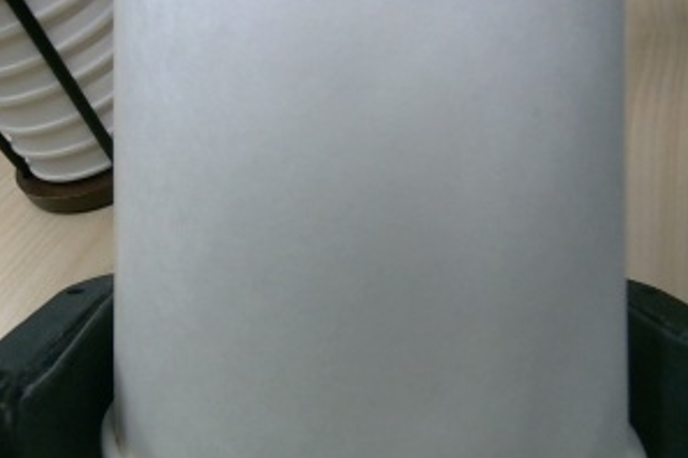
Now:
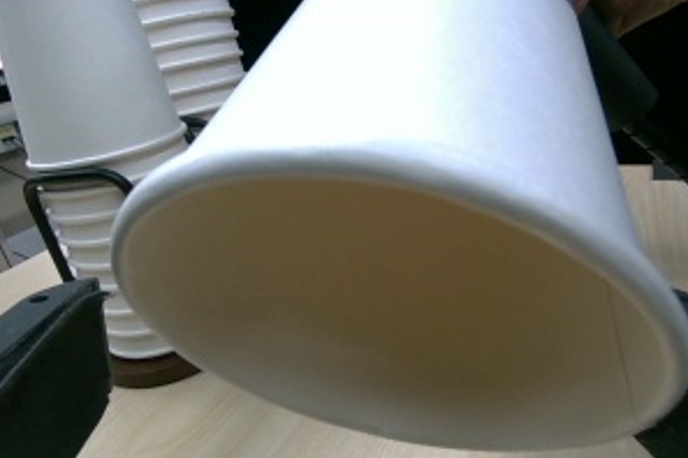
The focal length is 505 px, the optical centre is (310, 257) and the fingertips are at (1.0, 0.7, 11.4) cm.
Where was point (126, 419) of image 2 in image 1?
[66, 248]
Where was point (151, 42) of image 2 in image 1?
out of view
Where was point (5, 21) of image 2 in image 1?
out of view
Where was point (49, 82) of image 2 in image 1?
out of view
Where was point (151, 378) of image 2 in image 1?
[83, 202]
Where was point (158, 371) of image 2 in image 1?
[89, 194]
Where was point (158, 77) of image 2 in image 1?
out of view
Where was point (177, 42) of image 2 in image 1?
out of view
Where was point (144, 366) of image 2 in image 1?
[73, 189]
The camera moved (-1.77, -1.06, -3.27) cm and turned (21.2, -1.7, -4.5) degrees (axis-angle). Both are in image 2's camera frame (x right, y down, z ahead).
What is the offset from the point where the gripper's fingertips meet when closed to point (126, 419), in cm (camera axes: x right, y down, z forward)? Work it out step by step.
Match in image 1: (66, 248)
Lens distortion: small
With the camera's turn undone = (66, 248) rotated by (-21.2, 1.7, 4.5) degrees = (65, 421)
Disparity in x = 65 − 126 = -61 px
Pixels from centre = 65 − 310 = -245 px
Depth = (focal length × move right − pixels from centre × move ahead) / disparity = (505 × (-1.77) − (-245) × (-3.27)) / (-61) = (-893.85 − 801.15) / (-61) = -1695 / (-61) = 27.8 cm
Right of the camera = (x − centre x) × depth / focal length = (126 − 310) × 27.8 / 505 = -10.1 cm
Down from the camera = (y − centre y) × depth / focal length = (419 − 257) × 27.8 / 505 = 8.9 cm
From the fingertips = (right, down, depth) − fingertips = (-10.1, 8.9, 27.8) − (1.0, 0.7, 11.4) = (-11.1, 8.2, 16.4) cm
Between the fingers? no
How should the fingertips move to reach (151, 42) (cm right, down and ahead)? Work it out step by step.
Match in image 1: out of view, so can't triangulate
Depth by eye ≈ 28.6 cm
Right of the camera ≈ -9.1 cm
Down from the camera ≈ -12.3 cm
From the fingertips = (right, down, depth) − fingertips = (-9.1, -12.3, 28.6) − (1.0, 0.7, 11.4) = (-10.1, -13.0, 17.2) cm
Between the fingers? no
